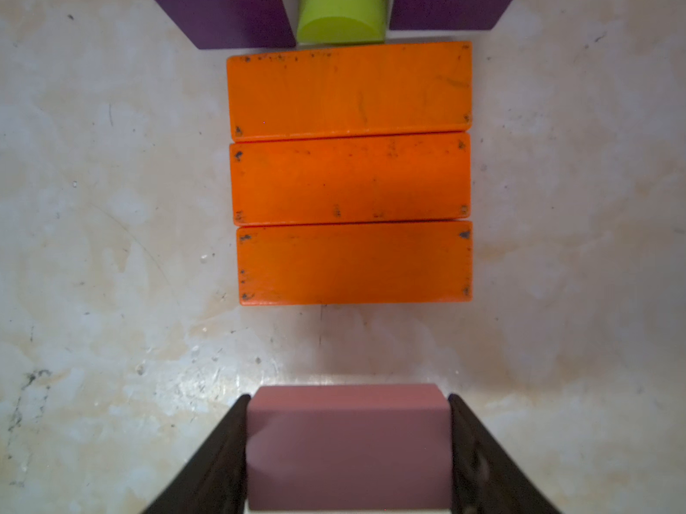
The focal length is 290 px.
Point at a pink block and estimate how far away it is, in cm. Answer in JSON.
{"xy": [349, 447], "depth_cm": 8.1}
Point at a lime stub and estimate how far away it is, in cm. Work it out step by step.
Position in the image: (340, 19)
Endpoints: (298, 19), (386, 19)
Span in the image = 386 - 298 = 88 px
Actual span ≈ 3.4 cm
Depth = focal length · actual span / span in the image = 290 · 3.4 / 88 = 11.2 cm
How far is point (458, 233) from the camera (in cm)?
11.1
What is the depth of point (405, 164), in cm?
11.1
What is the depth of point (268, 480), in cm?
8.2
